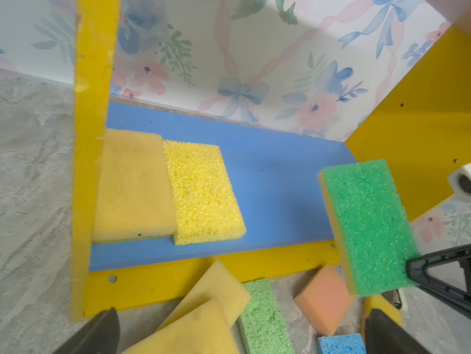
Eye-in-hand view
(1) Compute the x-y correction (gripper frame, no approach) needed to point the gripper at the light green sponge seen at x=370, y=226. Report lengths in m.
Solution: 0.131 meters right, 0.067 meters down
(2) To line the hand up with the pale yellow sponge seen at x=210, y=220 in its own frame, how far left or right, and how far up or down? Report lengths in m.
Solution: 0.029 meters left, 0.069 meters down
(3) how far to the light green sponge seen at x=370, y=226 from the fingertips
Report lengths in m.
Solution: 0.205 meters
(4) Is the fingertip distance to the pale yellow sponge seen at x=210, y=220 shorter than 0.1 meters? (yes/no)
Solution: no
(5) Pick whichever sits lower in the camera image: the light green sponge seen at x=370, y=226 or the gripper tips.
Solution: the gripper tips
